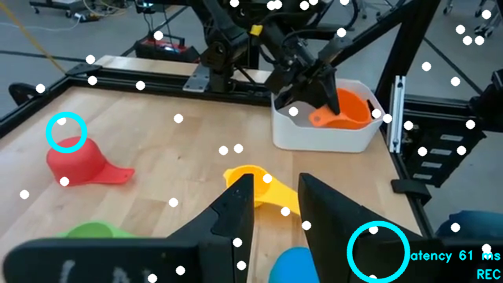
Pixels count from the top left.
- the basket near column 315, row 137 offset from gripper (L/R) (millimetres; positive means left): -100
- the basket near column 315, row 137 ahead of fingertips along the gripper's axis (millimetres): 339
